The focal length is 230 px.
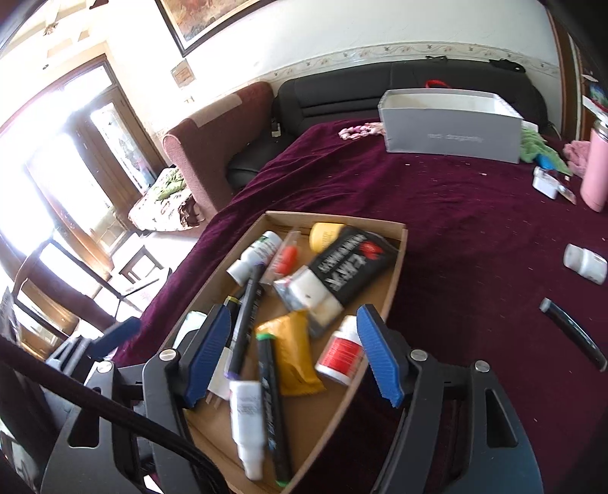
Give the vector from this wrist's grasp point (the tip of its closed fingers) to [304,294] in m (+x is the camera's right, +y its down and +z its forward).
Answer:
(0.010, 0.007, 0.092)

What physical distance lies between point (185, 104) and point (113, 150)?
3.669ft

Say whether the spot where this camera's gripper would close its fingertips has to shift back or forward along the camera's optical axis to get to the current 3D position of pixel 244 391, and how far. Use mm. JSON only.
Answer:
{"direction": "forward", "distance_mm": 34}

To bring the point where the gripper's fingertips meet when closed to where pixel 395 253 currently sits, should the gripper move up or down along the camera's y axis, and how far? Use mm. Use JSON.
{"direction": "up", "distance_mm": 32}

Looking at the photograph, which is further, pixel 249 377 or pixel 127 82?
pixel 127 82

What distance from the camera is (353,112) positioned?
1200mm

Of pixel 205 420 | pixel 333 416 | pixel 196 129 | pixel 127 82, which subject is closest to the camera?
pixel 333 416

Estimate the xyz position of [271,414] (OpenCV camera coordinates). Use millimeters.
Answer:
(-17, 130, 151)

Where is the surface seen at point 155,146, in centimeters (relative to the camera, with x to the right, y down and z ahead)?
(-183.5, -137.8, 251.2)

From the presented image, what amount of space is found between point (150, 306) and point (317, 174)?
1.252 feet

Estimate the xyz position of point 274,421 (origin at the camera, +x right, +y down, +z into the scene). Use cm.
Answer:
(-1.4, 13.4, 14.7)

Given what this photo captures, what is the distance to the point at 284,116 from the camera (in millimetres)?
1419

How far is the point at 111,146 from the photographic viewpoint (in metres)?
2.014

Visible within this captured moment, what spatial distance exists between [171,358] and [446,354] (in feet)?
0.687

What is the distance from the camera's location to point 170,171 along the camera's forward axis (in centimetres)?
214.9

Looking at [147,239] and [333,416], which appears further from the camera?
[147,239]

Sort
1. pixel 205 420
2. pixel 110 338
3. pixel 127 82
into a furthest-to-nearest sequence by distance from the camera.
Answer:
pixel 127 82 > pixel 205 420 > pixel 110 338

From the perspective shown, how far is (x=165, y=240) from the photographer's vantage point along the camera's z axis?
6.705 feet

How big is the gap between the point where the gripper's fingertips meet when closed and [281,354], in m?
0.076

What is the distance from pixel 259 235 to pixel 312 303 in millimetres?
150

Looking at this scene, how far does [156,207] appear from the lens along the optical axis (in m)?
1.799

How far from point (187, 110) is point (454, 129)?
100.58 inches

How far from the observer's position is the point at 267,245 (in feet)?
0.956

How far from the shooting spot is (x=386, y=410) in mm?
149

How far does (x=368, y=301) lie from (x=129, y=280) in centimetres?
143.8

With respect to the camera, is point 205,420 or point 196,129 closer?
point 205,420

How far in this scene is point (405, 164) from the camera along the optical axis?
14.19 inches
